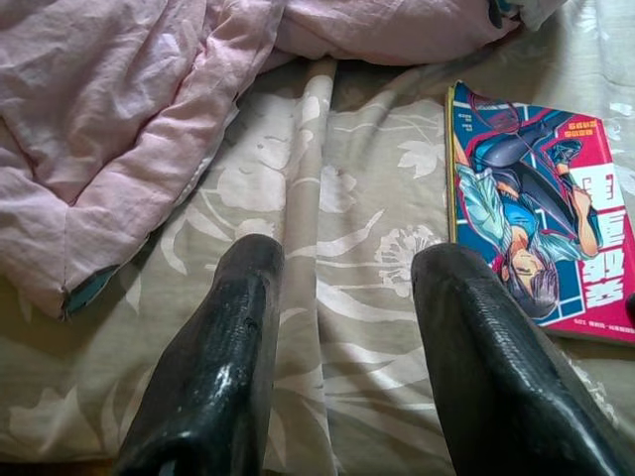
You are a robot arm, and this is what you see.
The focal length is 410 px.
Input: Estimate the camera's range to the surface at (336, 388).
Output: 0.249 m
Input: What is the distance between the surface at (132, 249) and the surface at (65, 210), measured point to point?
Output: 0.043 m
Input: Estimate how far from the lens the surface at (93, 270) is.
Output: 0.232 m
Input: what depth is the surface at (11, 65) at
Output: 0.212 m
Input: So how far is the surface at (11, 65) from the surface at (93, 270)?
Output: 0.118 m
